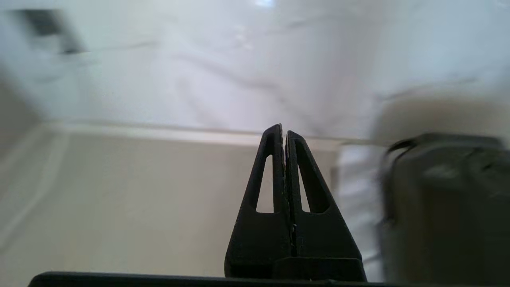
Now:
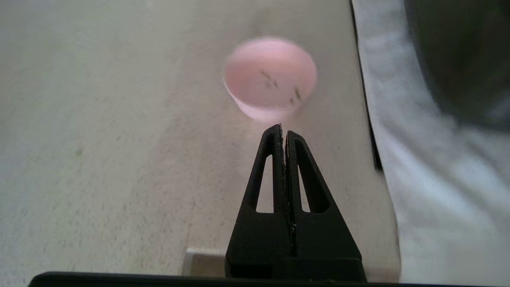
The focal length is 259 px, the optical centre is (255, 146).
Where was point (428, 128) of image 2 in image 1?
out of view
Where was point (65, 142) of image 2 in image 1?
out of view
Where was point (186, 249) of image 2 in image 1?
out of view
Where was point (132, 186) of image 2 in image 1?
out of view
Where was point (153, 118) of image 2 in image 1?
out of view
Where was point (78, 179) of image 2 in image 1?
out of view
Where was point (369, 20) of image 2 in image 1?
[358, 229]
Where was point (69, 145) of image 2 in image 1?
out of view
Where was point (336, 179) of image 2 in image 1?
out of view
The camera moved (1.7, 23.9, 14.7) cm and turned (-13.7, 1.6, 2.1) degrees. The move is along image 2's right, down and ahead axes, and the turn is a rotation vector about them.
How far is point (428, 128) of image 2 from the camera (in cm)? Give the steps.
Same point in image 1: out of view, so can't triangulate
Depth by eye ≈ 32.2 cm
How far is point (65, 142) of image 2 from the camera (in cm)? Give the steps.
Same point in image 1: out of view, so can't triangulate
Depth by eye ≈ 33.2 cm
